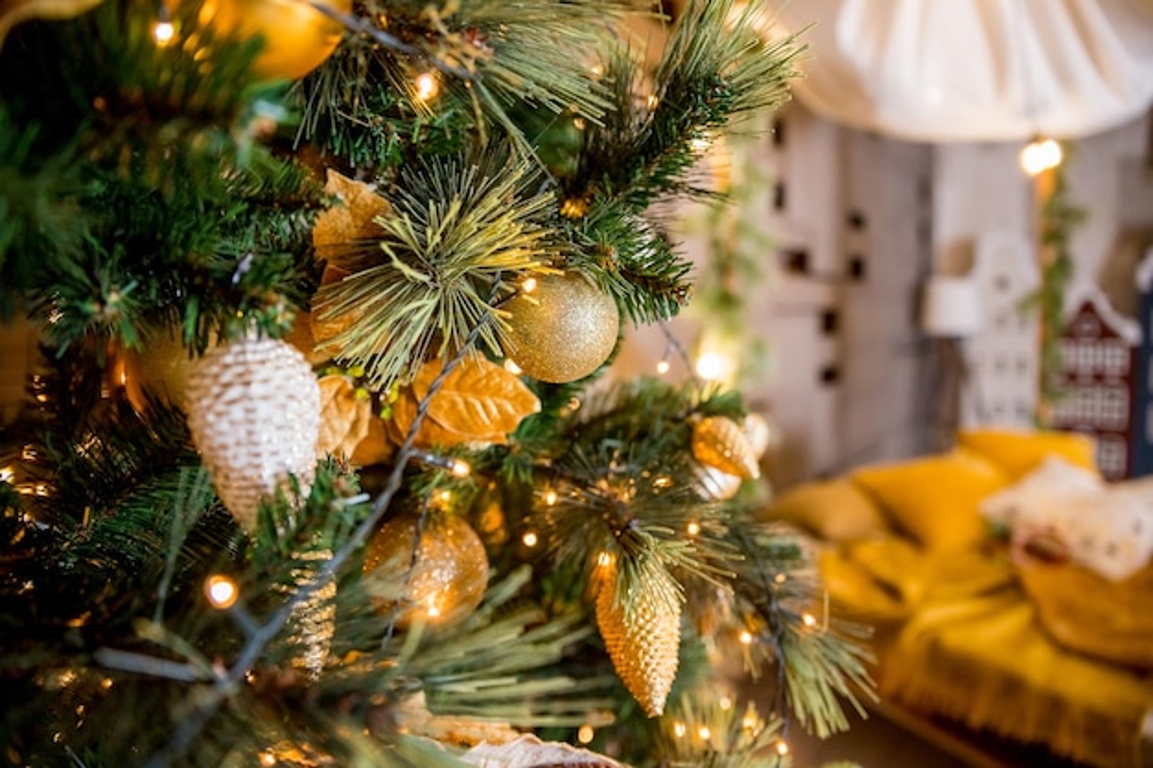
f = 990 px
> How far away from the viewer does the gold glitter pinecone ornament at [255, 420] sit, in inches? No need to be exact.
Its depth is about 20 in.
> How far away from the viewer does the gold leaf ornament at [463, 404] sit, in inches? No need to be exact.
Its depth is about 26 in.
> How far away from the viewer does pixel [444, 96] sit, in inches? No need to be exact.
Its depth is about 25 in.
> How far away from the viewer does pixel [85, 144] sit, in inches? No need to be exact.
Its depth is about 18 in.
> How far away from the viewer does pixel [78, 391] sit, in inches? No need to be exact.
Its depth is about 28 in.
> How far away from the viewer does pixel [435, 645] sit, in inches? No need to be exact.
Its depth is about 19 in.
